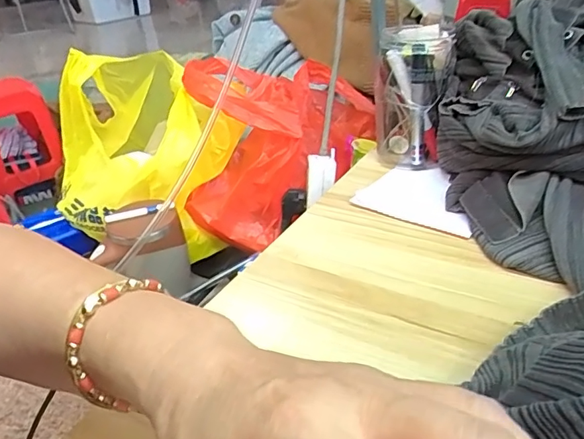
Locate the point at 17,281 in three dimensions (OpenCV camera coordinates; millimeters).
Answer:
(-144, 33, 263)

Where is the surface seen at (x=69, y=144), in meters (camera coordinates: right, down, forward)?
(-0.344, -0.116, 0.772)

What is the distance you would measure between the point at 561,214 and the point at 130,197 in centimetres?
50.2

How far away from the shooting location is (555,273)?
0.402 metres

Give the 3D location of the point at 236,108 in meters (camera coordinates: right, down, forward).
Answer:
(-0.069, -0.137, 0.620)

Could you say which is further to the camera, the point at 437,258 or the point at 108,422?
the point at 437,258

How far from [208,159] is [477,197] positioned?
13.87 inches

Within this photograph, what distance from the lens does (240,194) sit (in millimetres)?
678

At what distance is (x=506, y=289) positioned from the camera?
1.313ft

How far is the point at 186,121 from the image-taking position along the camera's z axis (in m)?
0.656

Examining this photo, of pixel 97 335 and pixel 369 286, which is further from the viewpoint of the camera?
pixel 369 286

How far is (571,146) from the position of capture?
1.428 feet

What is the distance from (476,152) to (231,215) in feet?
1.120

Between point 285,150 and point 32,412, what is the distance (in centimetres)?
99.5

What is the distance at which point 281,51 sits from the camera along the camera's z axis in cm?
93.5

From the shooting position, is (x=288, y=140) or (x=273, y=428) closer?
(x=273, y=428)

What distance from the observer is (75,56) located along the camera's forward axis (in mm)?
674

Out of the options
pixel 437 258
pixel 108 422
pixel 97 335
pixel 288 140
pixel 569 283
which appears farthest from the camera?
pixel 288 140

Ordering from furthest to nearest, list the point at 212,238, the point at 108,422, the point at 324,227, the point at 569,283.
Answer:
1. the point at 212,238
2. the point at 324,227
3. the point at 569,283
4. the point at 108,422

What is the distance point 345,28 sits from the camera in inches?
35.48

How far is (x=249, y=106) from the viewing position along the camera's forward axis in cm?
61.5

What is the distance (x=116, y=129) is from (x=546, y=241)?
2.133 feet

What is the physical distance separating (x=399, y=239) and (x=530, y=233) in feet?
0.366
